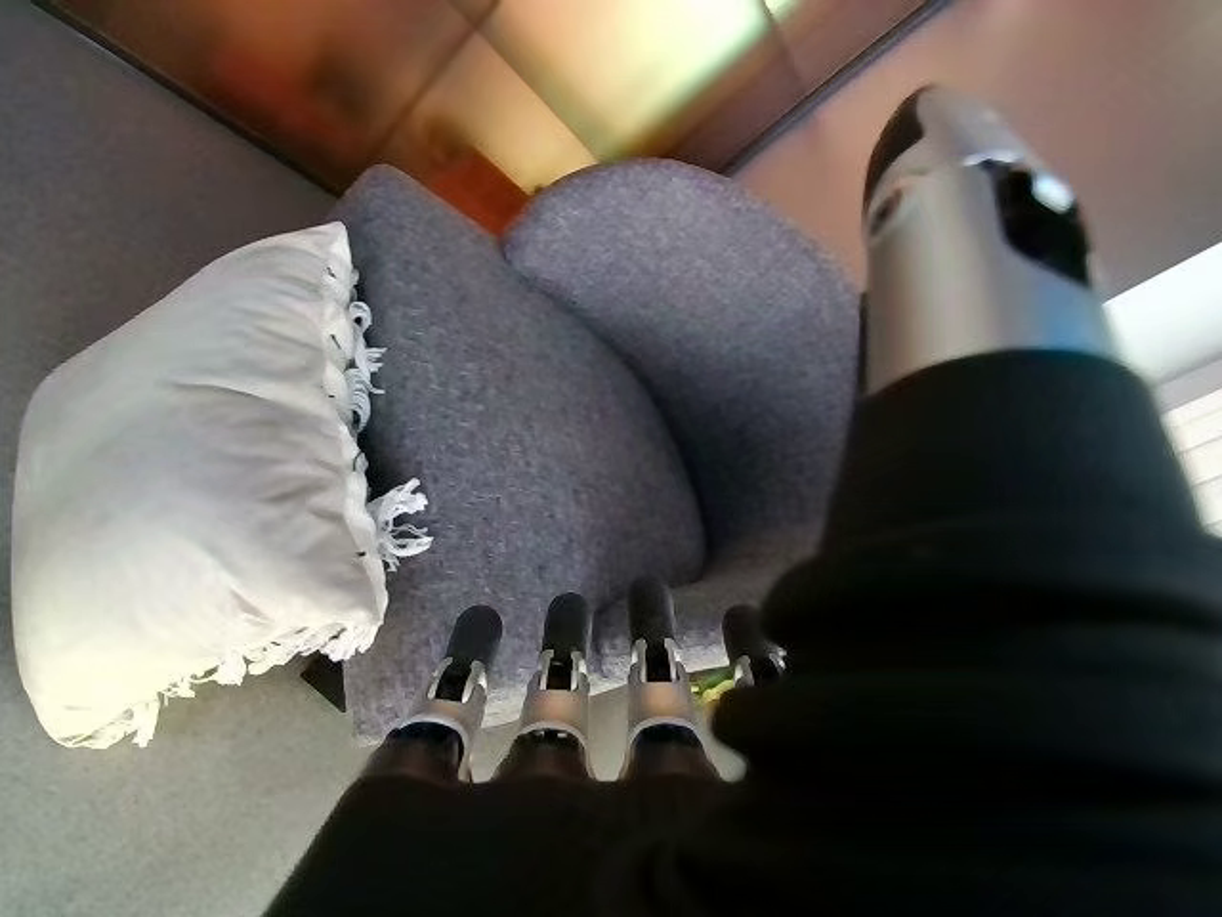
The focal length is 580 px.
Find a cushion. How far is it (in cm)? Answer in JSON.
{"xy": [197, 535], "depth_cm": 42.4}
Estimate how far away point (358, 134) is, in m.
1.186
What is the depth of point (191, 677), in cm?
50.5
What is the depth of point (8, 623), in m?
0.545
